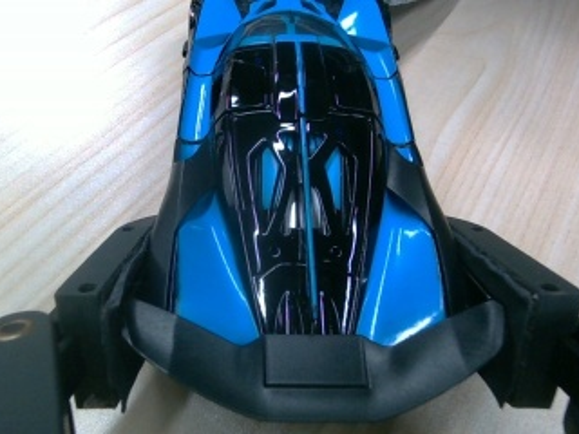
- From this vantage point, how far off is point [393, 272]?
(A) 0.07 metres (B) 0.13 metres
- A
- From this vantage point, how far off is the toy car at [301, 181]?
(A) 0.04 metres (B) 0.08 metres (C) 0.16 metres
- B
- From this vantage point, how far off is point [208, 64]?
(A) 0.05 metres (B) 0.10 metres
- B
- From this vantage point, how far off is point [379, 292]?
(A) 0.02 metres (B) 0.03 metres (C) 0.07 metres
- C
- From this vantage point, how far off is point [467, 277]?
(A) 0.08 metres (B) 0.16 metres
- A
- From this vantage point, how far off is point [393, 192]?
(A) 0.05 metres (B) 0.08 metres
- B
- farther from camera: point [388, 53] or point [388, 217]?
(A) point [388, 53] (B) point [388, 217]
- A
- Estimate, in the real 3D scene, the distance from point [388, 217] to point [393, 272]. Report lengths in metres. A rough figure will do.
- 0.01 metres
